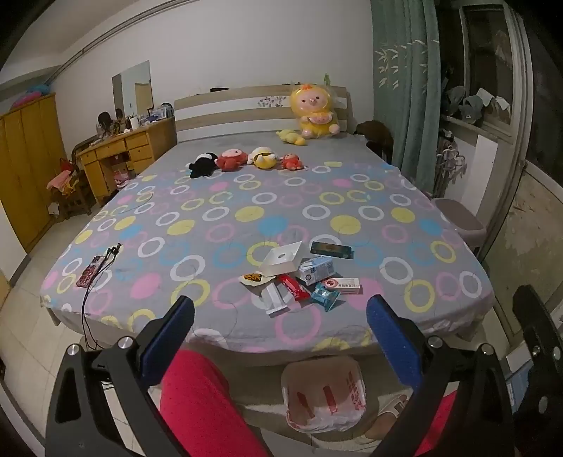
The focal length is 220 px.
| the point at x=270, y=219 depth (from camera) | 0.776 m |
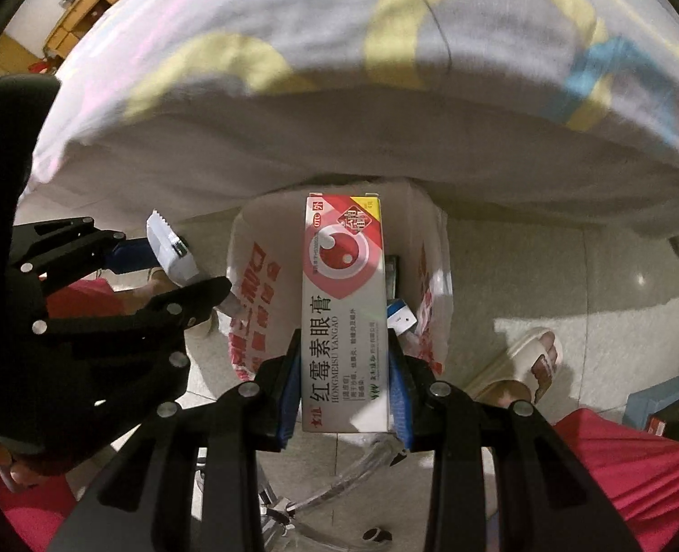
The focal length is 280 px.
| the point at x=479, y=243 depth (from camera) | 0.448 m |
